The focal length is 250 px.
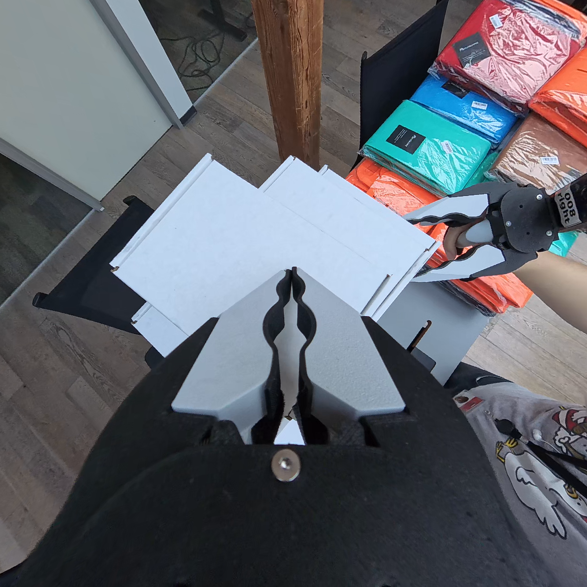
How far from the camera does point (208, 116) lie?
210.5cm

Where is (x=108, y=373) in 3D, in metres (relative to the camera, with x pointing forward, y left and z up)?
(1.771, 1.333, -0.573)

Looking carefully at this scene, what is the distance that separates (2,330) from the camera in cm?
190.8

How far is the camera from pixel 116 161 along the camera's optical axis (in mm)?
1948

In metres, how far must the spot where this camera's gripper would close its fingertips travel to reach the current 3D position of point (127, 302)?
1.016

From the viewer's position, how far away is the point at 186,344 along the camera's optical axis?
0.277ft

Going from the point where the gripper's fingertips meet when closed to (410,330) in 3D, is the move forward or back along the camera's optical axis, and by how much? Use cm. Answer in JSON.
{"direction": "forward", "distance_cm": 80.5}

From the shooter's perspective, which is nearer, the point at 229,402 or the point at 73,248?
the point at 229,402

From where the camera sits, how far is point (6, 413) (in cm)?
178.3

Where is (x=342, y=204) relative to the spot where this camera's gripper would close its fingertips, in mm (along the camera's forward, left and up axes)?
(58, -42, 62)

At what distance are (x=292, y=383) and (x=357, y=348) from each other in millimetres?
75

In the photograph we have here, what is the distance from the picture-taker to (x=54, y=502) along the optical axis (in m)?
1.641

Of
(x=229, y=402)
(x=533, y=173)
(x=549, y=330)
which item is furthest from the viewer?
(x=549, y=330)

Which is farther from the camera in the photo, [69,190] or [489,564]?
[69,190]

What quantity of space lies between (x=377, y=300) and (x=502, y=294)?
2.845 feet

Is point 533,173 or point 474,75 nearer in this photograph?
point 533,173

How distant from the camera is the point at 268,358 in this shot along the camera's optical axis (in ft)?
0.259

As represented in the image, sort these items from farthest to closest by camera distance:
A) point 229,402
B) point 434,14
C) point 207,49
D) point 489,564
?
point 207,49 → point 434,14 → point 229,402 → point 489,564

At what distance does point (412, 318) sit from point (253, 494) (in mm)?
1036

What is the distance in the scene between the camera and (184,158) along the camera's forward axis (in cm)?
204.6

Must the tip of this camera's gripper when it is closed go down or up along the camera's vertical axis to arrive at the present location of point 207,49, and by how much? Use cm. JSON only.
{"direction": "up", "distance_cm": 220.7}

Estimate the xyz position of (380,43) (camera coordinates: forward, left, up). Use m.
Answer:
(2.084, -0.736, 2.118)

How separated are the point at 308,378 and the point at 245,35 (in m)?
3.235

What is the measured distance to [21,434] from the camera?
5.726 feet

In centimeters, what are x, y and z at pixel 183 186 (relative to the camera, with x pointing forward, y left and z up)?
(17.1, 7.7, 7.4)

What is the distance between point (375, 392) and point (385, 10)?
3.328m
